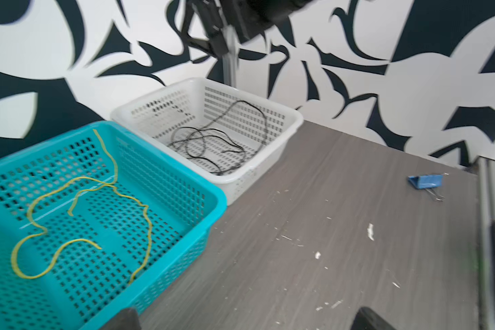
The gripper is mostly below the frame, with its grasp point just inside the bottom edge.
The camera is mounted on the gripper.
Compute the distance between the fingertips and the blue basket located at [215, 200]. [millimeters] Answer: 234
